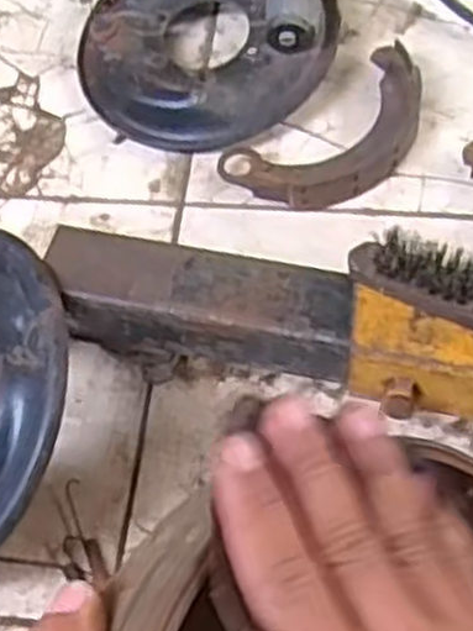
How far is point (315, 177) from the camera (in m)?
0.908
